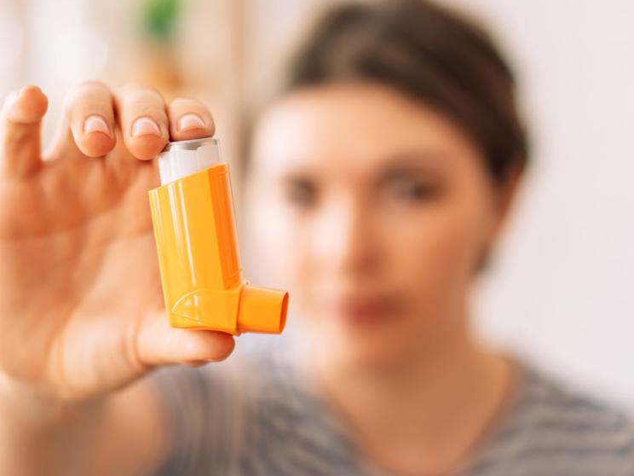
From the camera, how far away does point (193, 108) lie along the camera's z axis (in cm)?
52

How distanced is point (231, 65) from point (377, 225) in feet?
3.87

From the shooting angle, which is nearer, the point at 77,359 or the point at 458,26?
the point at 77,359

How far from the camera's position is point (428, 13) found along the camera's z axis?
1100mm

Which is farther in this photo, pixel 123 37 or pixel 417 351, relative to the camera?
pixel 123 37

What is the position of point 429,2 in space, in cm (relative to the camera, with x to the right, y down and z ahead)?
(13, -27, 112)

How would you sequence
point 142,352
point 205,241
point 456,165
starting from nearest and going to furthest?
point 205,241 → point 142,352 → point 456,165

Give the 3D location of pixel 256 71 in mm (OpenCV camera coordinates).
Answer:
(-143, -391, 2244)

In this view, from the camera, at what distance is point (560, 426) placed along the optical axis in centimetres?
109

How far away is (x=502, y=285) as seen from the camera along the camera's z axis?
7.51 ft

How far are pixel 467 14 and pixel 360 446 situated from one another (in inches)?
20.9

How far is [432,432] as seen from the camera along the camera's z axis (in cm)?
107

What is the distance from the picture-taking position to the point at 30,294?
0.60 meters

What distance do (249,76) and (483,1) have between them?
22.1 inches

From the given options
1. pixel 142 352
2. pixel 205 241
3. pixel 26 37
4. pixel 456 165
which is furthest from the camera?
pixel 26 37

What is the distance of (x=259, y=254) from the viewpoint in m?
1.24

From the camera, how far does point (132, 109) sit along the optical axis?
20.1 inches

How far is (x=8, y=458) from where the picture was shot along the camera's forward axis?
740mm

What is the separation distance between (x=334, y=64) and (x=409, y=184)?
0.56 feet

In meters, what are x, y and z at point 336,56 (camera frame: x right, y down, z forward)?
(0.02, -0.20, 1.07)

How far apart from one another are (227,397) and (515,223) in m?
1.31

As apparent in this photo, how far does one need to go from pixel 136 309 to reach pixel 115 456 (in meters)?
0.31
